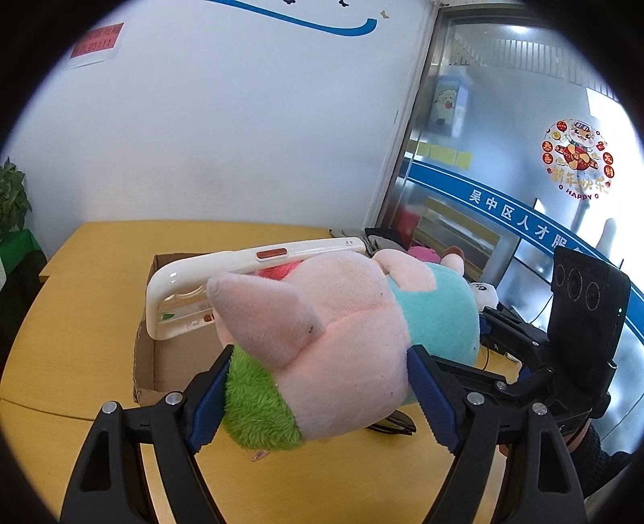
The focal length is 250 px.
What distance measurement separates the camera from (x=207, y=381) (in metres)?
0.082

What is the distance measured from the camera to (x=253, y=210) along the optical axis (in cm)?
91.4

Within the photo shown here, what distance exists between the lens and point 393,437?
0.326 metres

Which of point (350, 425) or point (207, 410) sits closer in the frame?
point (207, 410)

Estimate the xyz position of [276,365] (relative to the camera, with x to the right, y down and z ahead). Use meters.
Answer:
(-0.019, 0.035, 0.094)

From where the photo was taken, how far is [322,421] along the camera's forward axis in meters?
0.092

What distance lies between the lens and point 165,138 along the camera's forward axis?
0.600 metres

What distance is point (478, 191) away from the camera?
0.788m

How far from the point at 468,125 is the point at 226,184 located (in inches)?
40.14

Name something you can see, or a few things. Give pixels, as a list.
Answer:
- yellow table [81,282]
- white phone case [242,266]

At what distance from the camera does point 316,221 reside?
107.3 cm

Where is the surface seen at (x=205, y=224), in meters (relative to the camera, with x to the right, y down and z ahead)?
(-0.439, -0.202, 0.827)

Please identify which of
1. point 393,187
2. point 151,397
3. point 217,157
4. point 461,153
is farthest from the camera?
point 393,187

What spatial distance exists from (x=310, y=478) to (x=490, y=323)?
0.284m

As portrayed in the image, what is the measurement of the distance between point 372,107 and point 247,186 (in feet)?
2.044

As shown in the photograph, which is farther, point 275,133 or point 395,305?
point 275,133

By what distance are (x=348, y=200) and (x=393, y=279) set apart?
40.10 inches

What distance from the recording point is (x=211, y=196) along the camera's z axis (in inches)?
31.55
